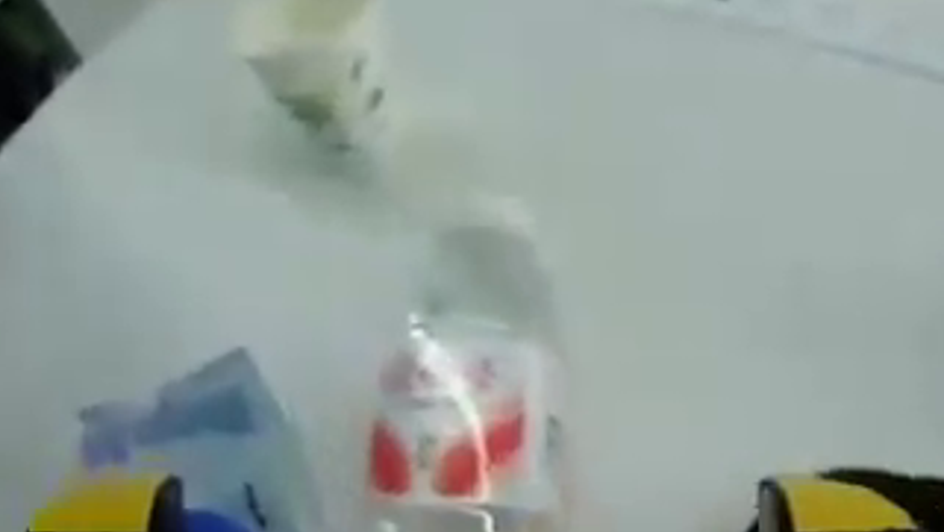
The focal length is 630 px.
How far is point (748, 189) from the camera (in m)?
0.242
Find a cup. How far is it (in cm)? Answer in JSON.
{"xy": [313, 42], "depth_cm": 24.4}
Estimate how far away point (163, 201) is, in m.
0.328
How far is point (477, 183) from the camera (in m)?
0.278
